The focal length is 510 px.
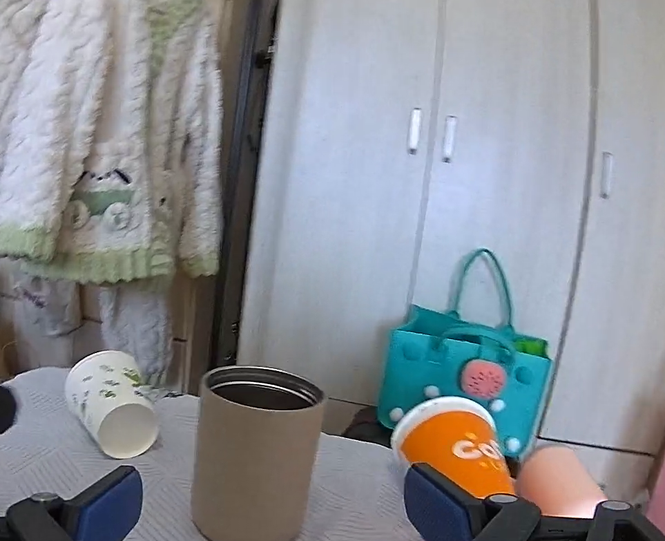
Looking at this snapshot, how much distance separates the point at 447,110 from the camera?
3.378 ft

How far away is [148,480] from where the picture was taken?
1.103 ft

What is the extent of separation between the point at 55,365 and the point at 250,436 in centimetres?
133.1

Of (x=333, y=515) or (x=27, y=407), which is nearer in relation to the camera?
(x=333, y=515)

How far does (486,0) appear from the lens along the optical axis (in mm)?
996

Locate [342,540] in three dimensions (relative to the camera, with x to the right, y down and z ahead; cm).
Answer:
(1.0, 17.7, 30.8)

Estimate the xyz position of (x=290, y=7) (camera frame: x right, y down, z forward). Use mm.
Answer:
(-75, -589, 1039)

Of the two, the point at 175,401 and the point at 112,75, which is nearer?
the point at 175,401

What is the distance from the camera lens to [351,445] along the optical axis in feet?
1.54

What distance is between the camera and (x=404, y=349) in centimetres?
88.5

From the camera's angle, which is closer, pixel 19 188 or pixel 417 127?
pixel 19 188

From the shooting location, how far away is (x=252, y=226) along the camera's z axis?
3.596 ft

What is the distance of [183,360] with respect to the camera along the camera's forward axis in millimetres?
1252

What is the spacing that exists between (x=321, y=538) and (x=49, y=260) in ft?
2.00

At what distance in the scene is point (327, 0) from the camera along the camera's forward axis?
3.380ft

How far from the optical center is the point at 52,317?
4.140 feet

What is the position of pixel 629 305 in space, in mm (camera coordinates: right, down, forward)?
(664, 50, 1009)

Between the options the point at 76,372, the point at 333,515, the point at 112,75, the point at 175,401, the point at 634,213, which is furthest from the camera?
the point at 634,213

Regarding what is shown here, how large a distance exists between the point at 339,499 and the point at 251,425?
143 millimetres

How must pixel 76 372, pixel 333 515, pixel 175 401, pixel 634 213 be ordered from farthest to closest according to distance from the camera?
pixel 634 213, pixel 175 401, pixel 76 372, pixel 333 515

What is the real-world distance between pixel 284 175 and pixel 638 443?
1022mm

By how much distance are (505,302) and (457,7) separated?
64.4 centimetres

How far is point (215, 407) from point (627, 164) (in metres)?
1.07
